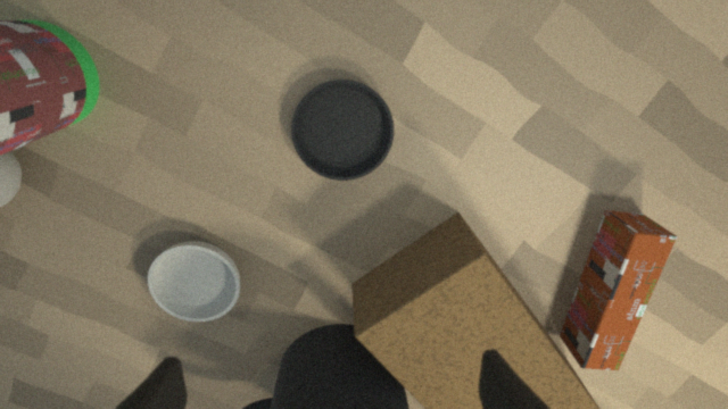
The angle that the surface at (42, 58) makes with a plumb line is 0°.
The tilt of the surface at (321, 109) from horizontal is 0°.
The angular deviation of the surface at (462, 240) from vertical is 0°.
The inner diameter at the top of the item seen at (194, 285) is 54 mm.
